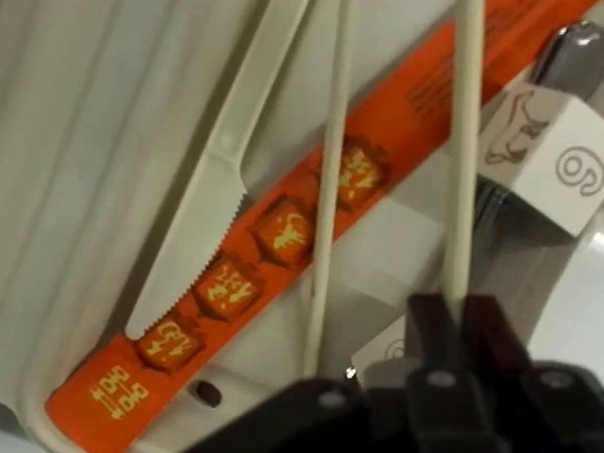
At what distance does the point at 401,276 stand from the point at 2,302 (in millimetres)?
126

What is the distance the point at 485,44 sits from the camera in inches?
9.35

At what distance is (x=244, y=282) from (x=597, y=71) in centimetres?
12.9

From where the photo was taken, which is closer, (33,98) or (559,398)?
(559,398)

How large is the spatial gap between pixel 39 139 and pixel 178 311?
6.8 centimetres

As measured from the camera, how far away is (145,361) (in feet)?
0.829

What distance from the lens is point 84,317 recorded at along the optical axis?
0.236 metres

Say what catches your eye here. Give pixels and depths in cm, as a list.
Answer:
- orange sleeve [403,123]: 24.1 cm
- spoon [575,59]: 24.4 cm
- pale serrated knife [203,207]: 24.1 cm

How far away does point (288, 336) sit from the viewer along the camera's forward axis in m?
0.268

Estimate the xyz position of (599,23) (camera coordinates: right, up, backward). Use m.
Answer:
(0.093, 0.063, -0.247)

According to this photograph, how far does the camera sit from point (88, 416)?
0.244 meters

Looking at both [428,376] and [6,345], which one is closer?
[428,376]

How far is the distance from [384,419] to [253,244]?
128 millimetres

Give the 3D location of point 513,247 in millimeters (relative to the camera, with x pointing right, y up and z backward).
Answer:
(69, -7, -254)

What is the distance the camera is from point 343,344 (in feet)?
0.881

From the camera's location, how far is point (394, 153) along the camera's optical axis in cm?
24.4

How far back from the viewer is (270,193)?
0.800ft

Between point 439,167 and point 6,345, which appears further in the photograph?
point 439,167
